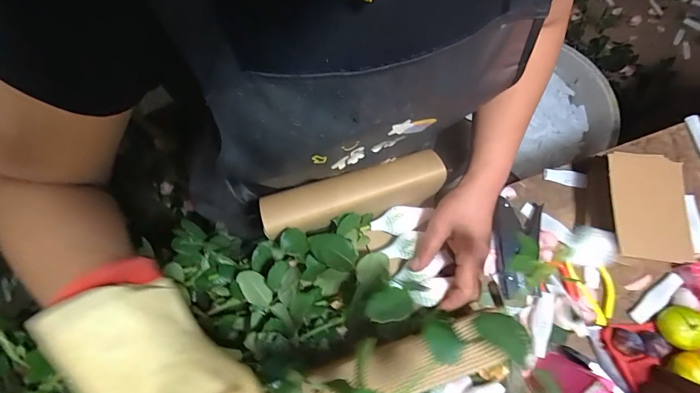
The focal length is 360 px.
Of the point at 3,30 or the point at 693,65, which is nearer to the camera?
the point at 3,30

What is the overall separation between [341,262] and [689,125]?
2.183 feet

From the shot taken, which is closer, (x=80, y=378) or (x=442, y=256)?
(x=80, y=378)

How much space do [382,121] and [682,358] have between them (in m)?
0.53

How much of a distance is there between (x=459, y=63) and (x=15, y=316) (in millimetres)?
1805

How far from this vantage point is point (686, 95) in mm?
1635

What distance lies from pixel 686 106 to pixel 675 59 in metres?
0.23

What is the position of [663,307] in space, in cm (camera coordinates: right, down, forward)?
(45.4, 16.1, 52.3)

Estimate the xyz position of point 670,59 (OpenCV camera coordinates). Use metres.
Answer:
(1.481, -0.635, 1.670)

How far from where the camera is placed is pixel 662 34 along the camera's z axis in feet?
5.79

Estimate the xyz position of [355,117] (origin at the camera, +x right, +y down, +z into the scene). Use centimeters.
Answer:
(0.4, -6.4, 29.3)

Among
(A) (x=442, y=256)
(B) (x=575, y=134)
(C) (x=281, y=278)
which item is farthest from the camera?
(B) (x=575, y=134)

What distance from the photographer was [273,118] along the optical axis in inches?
10.99

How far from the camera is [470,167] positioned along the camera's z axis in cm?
42.6

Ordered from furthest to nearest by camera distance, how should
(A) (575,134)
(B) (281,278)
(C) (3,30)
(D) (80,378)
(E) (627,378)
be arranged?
(A) (575,134), (E) (627,378), (B) (281,278), (C) (3,30), (D) (80,378)

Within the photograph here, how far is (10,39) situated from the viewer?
24.1 cm

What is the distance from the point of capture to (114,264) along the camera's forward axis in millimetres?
253

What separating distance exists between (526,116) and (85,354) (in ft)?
1.51

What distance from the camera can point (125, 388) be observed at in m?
0.20

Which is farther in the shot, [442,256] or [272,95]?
[442,256]

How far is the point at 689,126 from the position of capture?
24.41 inches

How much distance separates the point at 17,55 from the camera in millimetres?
244

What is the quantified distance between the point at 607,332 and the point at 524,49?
0.44m
